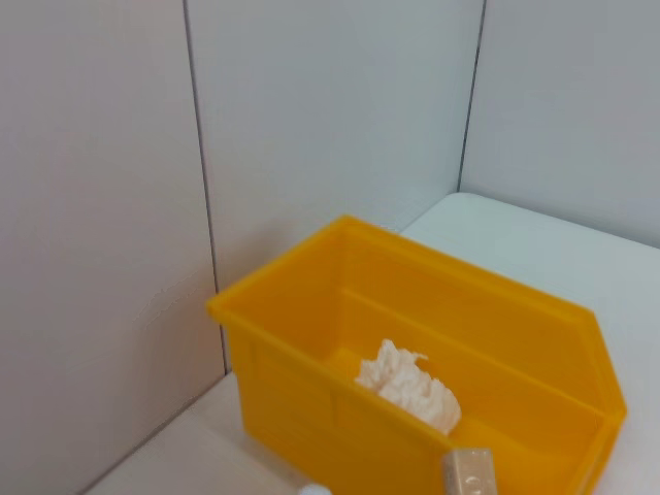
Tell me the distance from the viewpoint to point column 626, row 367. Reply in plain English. 19.5 in, roughly.
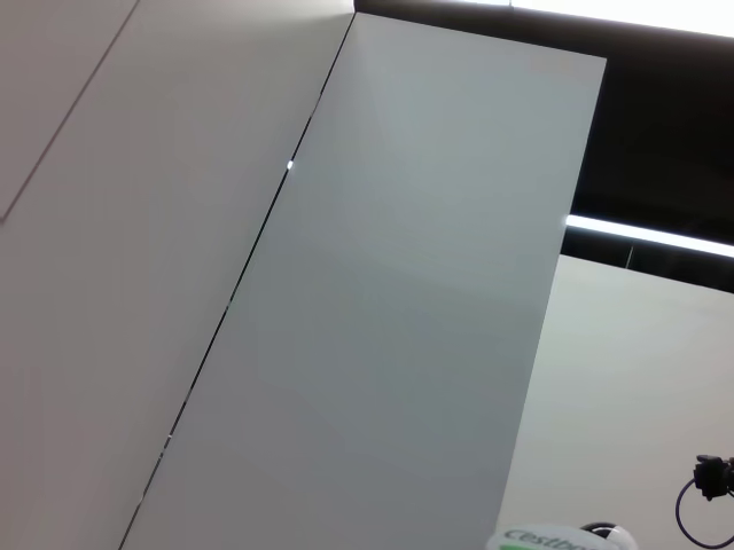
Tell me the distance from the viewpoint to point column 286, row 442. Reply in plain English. 32.5 in, roughly.
